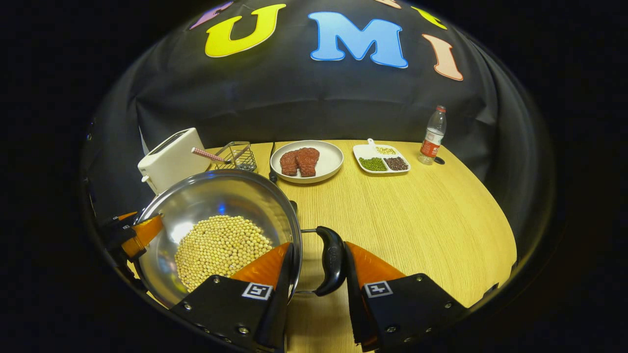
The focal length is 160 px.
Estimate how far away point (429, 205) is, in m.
0.31
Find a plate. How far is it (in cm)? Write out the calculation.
Position in the image: (332, 157)
Opposite edges: (270, 162), (343, 162)
Size in pixels = 343 − 270 = 73 px
Actual size ≈ 20.8 cm
Depth = focal length × actual size ÷ size in pixels = 160 × 20.8 ÷ 73 = 45.6 cm
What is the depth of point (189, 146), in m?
0.34
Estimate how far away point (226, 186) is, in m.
0.22
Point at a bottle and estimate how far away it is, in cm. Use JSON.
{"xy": [437, 124], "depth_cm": 35.1}
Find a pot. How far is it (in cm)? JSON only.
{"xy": [232, 192], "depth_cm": 22.8}
